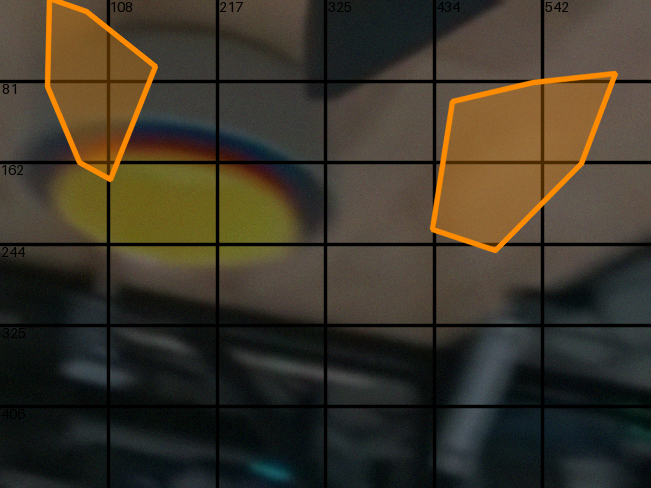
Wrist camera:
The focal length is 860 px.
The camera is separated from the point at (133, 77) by 357 mm.
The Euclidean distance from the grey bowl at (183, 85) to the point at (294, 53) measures 67 mm.
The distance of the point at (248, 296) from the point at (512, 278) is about 216 mm.
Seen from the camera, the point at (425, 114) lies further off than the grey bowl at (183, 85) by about 87 mm.
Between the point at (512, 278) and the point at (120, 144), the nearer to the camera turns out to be the point at (120, 144).
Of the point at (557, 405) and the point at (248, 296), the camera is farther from the point at (557, 405).
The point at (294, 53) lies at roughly 399 mm from the camera.
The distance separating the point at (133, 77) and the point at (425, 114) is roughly 156 mm.
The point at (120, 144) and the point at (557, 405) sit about 635 mm from each other.
